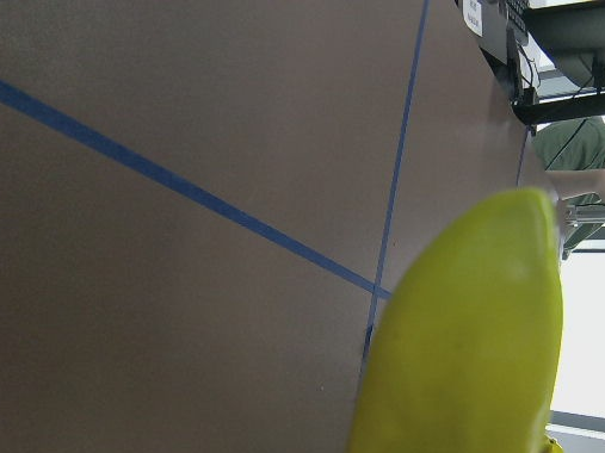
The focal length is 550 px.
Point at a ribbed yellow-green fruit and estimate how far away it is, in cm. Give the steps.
Location: (454, 404)
Edges: (367, 365), (548, 408)
Size in pixels = √((548 − 367)² + (408 − 365)²) = 186 px
Physical size ≈ 3.9 cm
Distance from the camera = focal length × physical size / size in pixels = 550 × 3.9 / 186 = 11.5 cm
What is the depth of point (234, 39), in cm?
38.6
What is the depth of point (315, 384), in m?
0.486
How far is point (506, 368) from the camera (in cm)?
10.8
